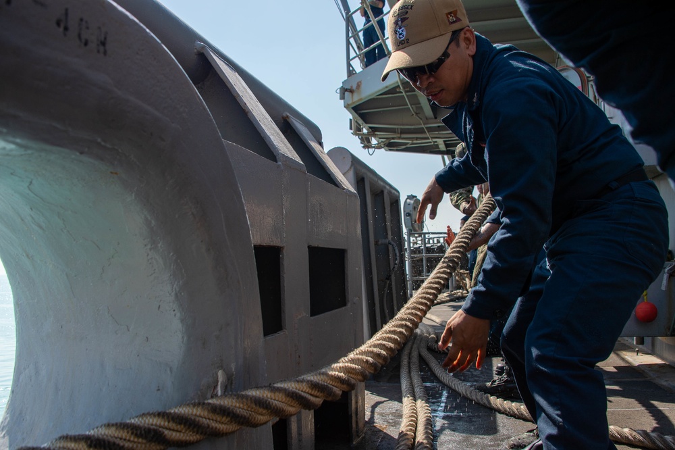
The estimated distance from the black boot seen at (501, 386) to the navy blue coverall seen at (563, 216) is 1.50 m.
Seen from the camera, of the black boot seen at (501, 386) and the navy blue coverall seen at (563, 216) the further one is the black boot.
